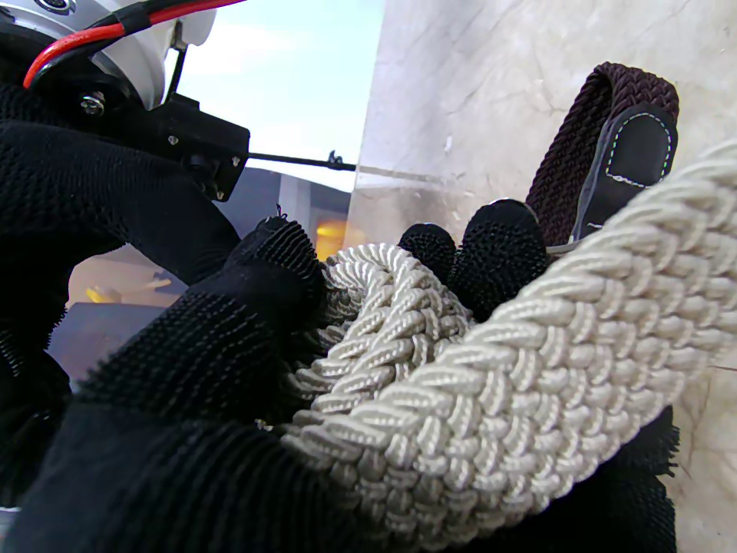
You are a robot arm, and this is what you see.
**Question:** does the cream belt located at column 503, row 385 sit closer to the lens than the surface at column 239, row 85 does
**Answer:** Yes

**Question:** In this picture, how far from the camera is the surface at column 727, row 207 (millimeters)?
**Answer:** The surface at column 727, row 207 sits 68 millimeters from the camera.

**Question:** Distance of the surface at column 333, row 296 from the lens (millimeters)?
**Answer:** The estimated depth of the surface at column 333, row 296 from the camera is 99 millimeters.

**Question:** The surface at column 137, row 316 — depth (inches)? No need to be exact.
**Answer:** Seen from the camera, the surface at column 137, row 316 lies at a depth of 24 inches.

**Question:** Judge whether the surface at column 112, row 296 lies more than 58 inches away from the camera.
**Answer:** No

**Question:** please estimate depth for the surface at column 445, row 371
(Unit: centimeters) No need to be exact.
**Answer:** From the lens, the surface at column 445, row 371 is about 7 centimeters away.

